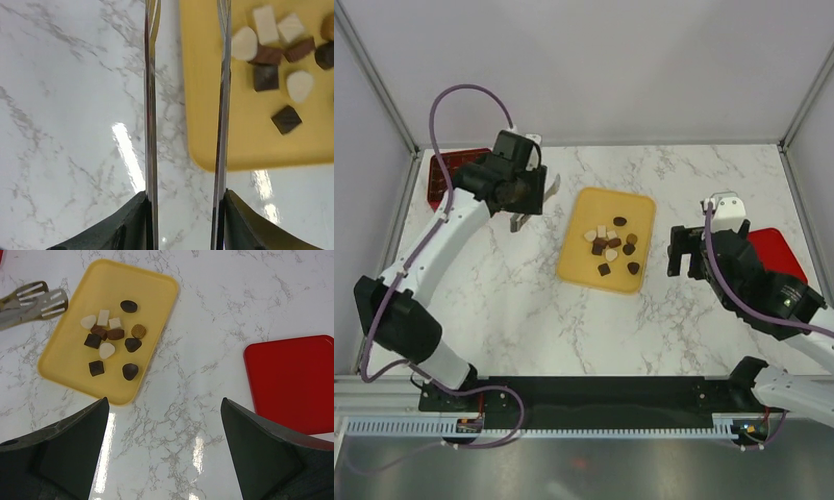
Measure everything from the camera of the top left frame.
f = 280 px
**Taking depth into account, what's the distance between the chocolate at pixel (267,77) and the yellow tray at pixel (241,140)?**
0.078 m.

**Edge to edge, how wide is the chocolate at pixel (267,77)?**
0.028 m.

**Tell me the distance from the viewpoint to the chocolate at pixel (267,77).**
0.312 m.

